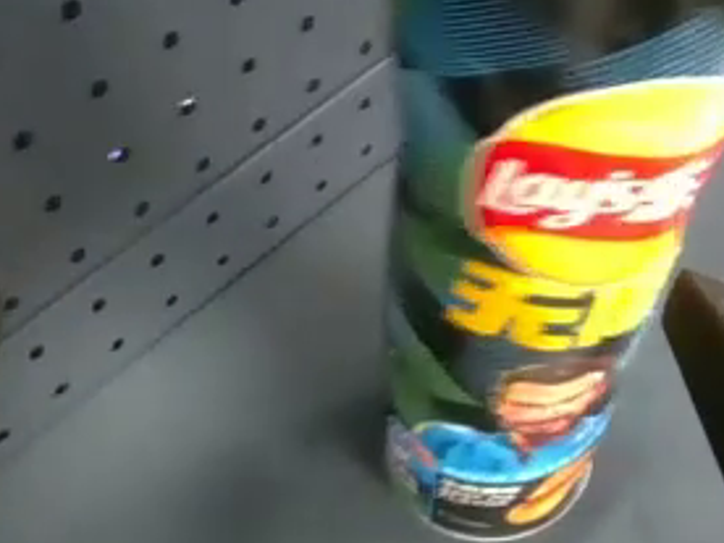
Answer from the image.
A string stretched from the spot at <195, 334> to the spot at <171, 292> would measure two centimetres.
Between the spot at <693, 17> and the spot at <344, 72>, the lens is nearest to the spot at <693, 17>.
From where the picture was taken, the spot at <195, 334> is about thirty-two centimetres away.
From the spot at <90, 334> to the spot at <693, 17> it is twenty-two centimetres.
From the lens, the spot at <90, 334> is about twenty-nine centimetres away.
From the viewpoint of this photo, the spot at <156, 363> is thirty-one centimetres away.
